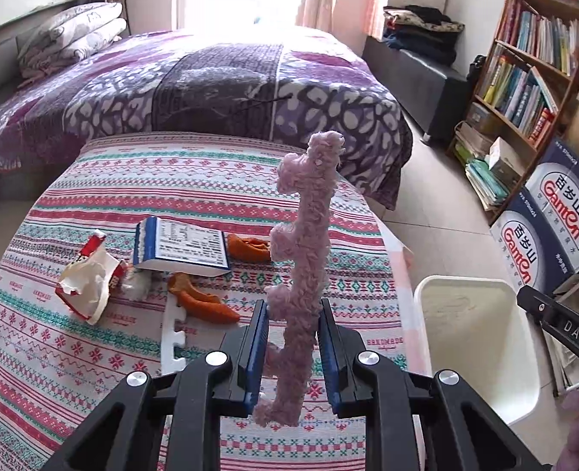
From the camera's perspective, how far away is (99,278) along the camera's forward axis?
215 millimetres

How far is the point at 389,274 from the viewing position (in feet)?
0.989

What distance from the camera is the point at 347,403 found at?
62 mm

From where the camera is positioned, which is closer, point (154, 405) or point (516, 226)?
point (154, 405)

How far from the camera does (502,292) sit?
31.9cm

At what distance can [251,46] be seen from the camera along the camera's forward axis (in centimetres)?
68.6

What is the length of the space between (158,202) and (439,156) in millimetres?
1224

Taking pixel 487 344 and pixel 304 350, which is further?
pixel 487 344

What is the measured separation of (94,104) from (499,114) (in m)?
1.345

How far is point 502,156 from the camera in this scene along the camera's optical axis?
0.701 m

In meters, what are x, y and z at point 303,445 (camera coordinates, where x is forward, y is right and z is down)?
(0.178, 0.011, 0.183)

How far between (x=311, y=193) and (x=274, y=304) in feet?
0.162

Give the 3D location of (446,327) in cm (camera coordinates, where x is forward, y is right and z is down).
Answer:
(41.0, 29.3, 16.9)

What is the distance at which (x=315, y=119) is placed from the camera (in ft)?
1.592

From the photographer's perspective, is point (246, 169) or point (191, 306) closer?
point (191, 306)

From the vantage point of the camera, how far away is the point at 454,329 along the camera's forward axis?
408mm

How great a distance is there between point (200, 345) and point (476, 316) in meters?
0.445
